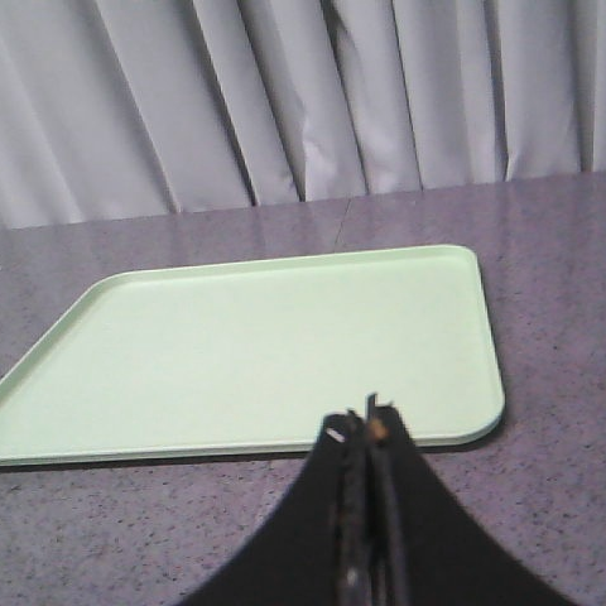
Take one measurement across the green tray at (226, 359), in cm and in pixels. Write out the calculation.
Actual size ≈ 37.6 cm
Opposite edges: (16, 364), (491, 343)
Size in the image = sqrt((491 - 16)^2 + (364 - 343)^2) = 475 px
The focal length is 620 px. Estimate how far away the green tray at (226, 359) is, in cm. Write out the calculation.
Depth = focal length * actual size / size in the image = 620 * 37.6 / 475 = 49.1 cm
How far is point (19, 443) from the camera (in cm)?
42.9
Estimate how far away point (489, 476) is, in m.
0.35
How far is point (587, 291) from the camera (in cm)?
50.5
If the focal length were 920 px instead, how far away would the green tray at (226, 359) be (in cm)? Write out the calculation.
Depth = focal length * actual size / size in the image = 920 * 37.6 / 475 = 72.8 cm
